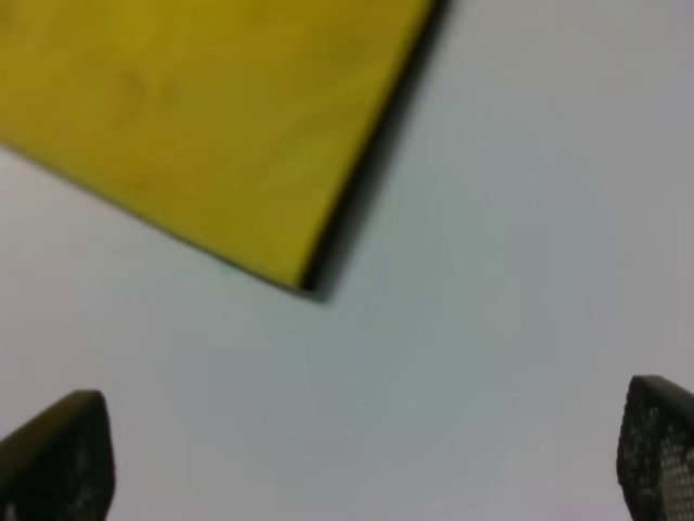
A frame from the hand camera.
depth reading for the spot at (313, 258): 28.7 centimeters
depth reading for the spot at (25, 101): 28.4 centimeters
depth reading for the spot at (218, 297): 28.9 centimeters
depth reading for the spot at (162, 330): 28.5 centimeters
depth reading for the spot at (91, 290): 28.2 centimeters
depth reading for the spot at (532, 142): 32.1 centimeters
